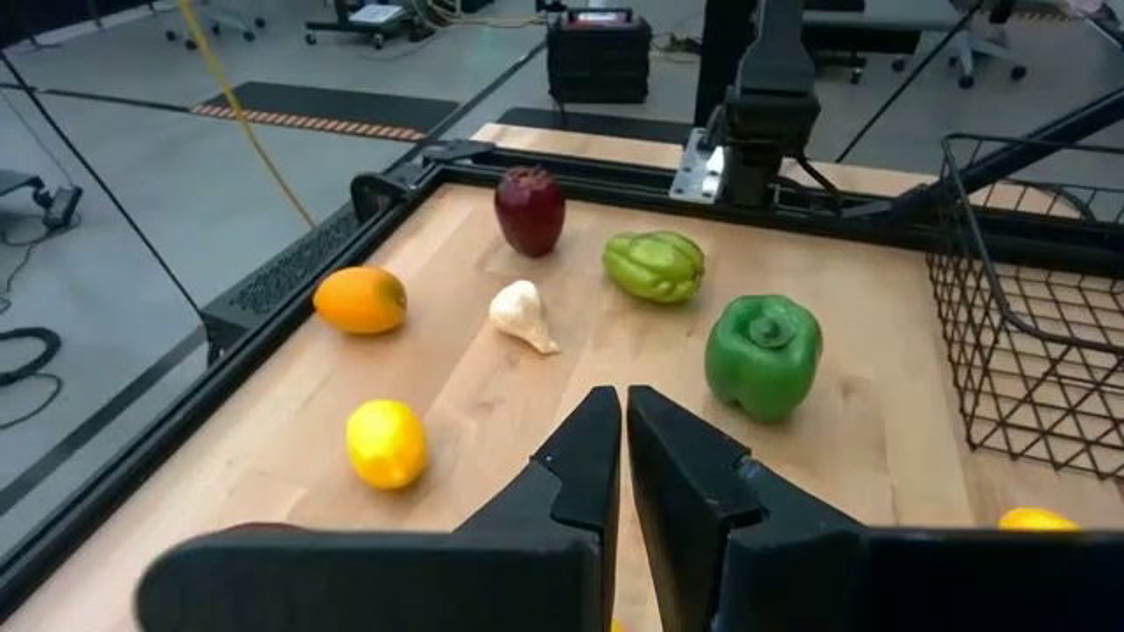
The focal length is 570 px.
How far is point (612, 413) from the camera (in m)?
0.092
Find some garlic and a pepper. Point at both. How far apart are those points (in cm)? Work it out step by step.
Garlic: pixel (517, 315), depth ≈ 47.3 cm
Pepper: pixel (766, 339), depth ≈ 38.4 cm
Gap across the image ≈ 17.7 cm
Depth gap = 47.3 - 38.4 = 8.9 cm
Total distance = √(gap across the image² + depth gap²) = √(17.7² + 8.9²) = 19.8 cm
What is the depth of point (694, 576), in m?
0.070
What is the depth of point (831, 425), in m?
0.420
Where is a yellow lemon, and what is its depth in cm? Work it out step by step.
Position in the image: (389, 450)
Edge pixels: (387, 401), (387, 488)
Span in pixels = 488 - 401 = 87 px
Actual span ≈ 5.7 cm
Depth = focal length · actual span / span in pixels = 570 · 5.7 / 87 = 37.3 cm
